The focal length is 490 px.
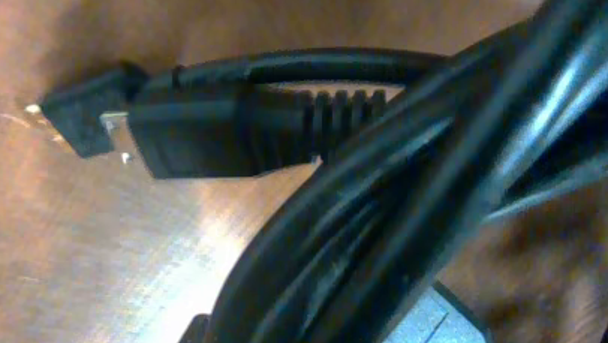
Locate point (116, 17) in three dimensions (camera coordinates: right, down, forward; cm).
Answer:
(-3.7, -3.0, 9.2)

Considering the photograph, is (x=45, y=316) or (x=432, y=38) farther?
(x=45, y=316)

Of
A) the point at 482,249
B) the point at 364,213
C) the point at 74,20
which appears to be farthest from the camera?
the point at 482,249

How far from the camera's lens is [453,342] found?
110 mm

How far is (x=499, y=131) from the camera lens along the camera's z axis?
5.7 centimetres

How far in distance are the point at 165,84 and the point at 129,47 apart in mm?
14

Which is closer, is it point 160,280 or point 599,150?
point 599,150

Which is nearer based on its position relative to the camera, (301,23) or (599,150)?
(599,150)

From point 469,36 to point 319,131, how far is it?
0.038 m

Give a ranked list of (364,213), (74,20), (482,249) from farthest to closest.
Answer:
1. (482,249)
2. (74,20)
3. (364,213)

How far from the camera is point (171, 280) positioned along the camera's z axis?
11.9 cm

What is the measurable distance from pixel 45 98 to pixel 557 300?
5.02 inches

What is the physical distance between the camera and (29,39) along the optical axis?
0.306ft

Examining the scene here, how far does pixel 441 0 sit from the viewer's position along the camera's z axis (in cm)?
9.3

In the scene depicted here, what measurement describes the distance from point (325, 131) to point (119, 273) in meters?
0.070

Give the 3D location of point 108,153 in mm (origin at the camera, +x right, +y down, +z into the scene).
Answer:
(-43, -4, 104)

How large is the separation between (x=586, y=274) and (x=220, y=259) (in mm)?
88

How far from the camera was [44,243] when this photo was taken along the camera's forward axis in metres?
0.114

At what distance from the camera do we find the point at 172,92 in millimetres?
86

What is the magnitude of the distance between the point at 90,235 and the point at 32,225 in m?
0.014

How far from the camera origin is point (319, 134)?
81mm

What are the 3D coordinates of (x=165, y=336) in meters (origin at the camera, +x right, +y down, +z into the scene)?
(-0.037, 0.044, 0.127)

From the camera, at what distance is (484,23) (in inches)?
3.74
